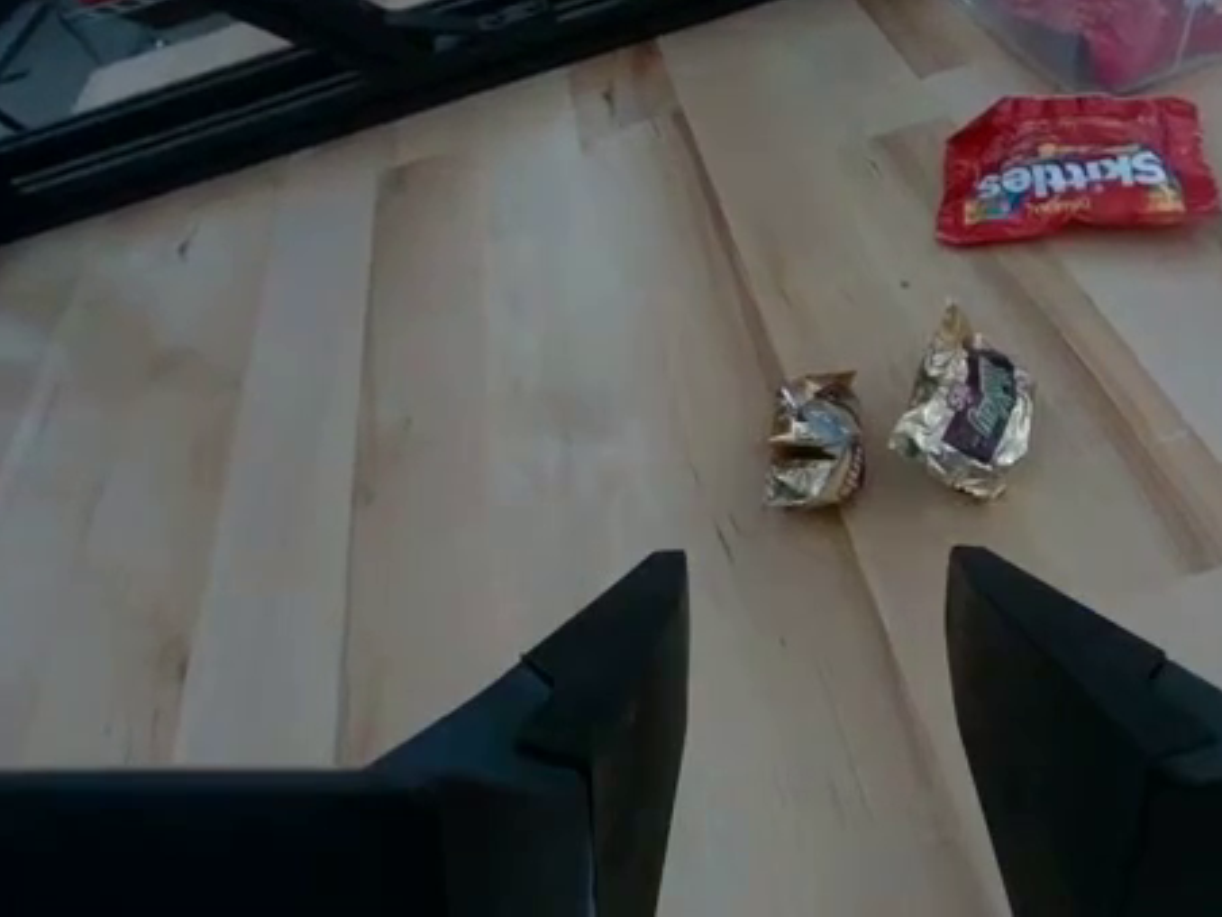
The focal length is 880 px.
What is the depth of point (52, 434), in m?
0.32
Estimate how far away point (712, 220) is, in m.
0.32
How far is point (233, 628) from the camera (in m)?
0.25
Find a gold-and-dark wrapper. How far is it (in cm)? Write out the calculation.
Position in the image: (961, 431)
Edges: (917, 378), (1029, 434)
Span in the image = sqrt((1029 - 917)^2 + (434 - 378)^2) = 125 px
True span: about 3.1 cm
Depth = focal length * true span / span in the image = 880 * 3.1 / 125 = 21.8 cm
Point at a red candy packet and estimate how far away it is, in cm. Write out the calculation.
Position in the image: (1063, 160)
Edges: (947, 175), (1202, 150)
Span in the image = sqrt((1202 - 947)^2 + (175 - 150)^2) = 256 px
True span: about 8.0 cm
Depth = focal length * true span / span in the image = 880 * 8.0 / 256 = 27.5 cm
